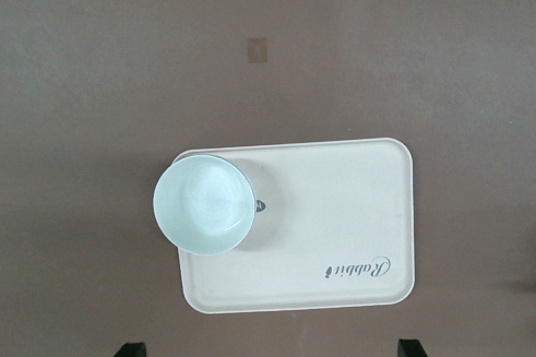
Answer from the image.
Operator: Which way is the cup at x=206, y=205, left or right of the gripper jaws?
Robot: Left, no doubt.
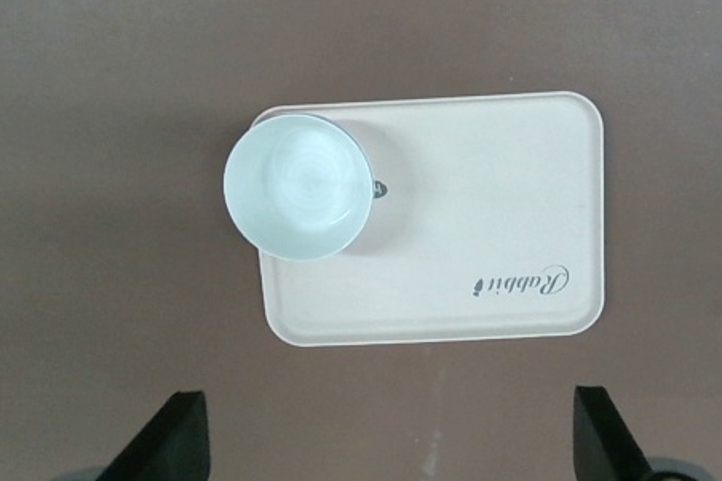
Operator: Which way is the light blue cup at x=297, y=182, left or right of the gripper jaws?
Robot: Left, no doubt.
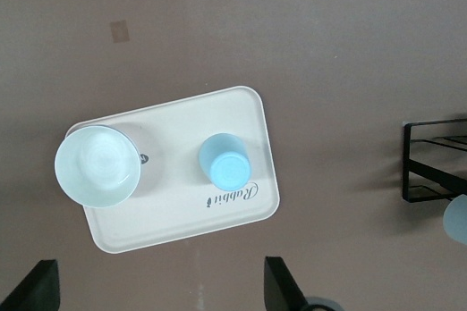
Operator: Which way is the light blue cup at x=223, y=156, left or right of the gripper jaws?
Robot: Right, no doubt.
